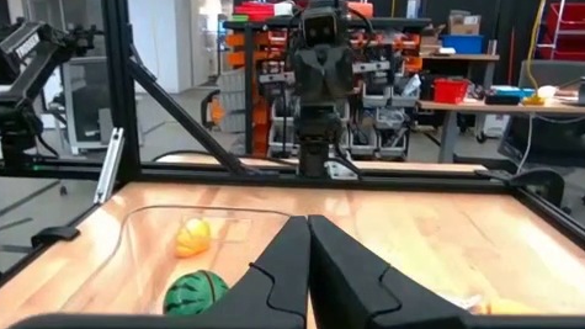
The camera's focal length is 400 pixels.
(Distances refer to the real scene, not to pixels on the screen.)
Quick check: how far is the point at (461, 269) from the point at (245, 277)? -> 502 mm
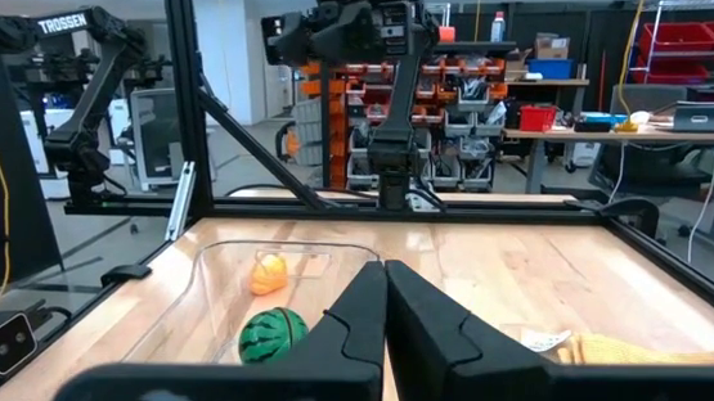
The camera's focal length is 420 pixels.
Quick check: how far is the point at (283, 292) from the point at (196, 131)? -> 373 mm
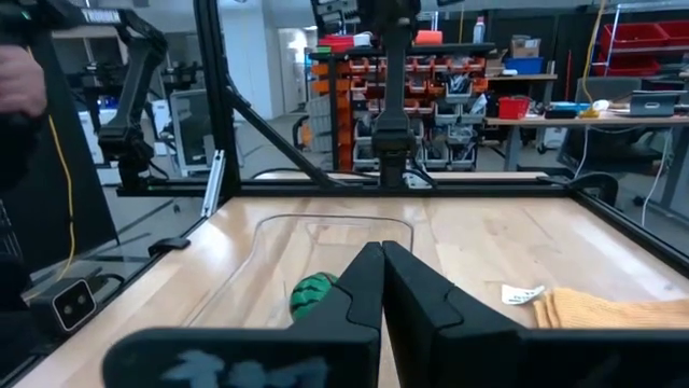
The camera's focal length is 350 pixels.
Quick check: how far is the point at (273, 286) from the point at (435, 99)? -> 2120 mm
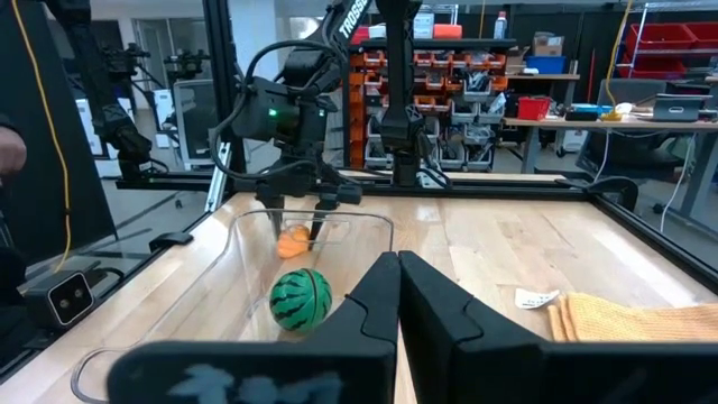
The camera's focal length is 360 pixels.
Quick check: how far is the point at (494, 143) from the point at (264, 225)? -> 2116 mm
